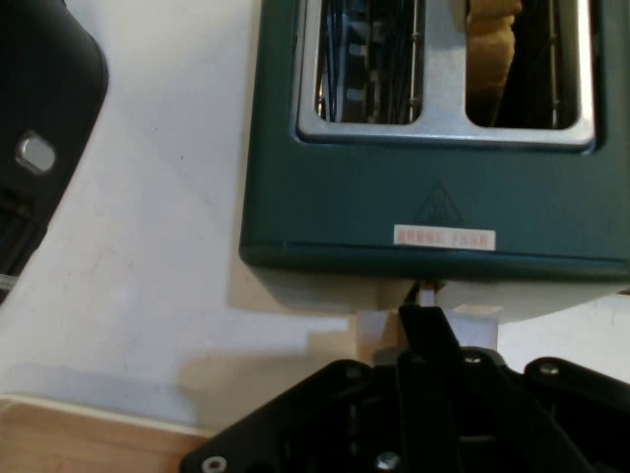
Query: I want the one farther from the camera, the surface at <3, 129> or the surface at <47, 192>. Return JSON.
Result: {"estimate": "surface at <47, 192>"}
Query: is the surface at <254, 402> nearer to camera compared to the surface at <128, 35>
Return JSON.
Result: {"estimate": true}
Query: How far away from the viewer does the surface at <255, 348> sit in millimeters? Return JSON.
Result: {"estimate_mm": 333}
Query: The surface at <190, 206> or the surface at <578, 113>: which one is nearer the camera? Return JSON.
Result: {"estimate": "surface at <578, 113>"}
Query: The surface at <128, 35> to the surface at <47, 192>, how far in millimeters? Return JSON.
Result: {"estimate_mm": 114}
